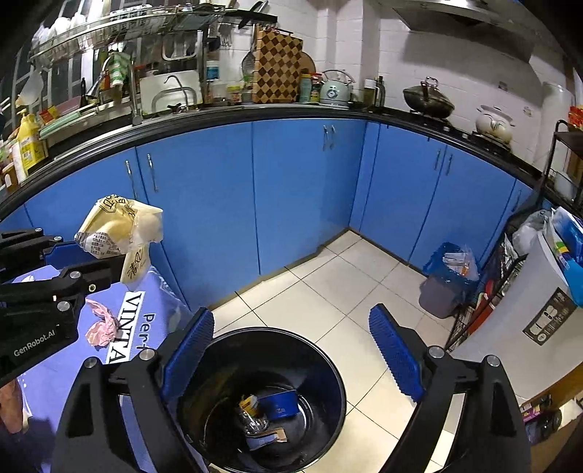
Question: What's the range from the camera to point (366, 346) (centimeters)?
Answer: 80.4cm.

Question: Using depth, how far is point (419, 234) from point (359, 202) (centimeters)?
Answer: 41.0cm.

Question: Can you estimate how far point (126, 112) is from point (427, 203) (centimeters)?
Answer: 149.3cm.

Question: Camera-to-point (126, 112) range (centimeters)?
Answer: 65.6cm.

Question: How far is point (419, 234) from where the picture was taken (centimeters)?
Answer: 104.6cm.

Question: Which is the more faraway one, point (311, 419) or point (281, 126)?
Answer: Point (281, 126).

Question: Verify: point (427, 203) has smaller depth from the camera than point (359, 202).
Answer: Yes.

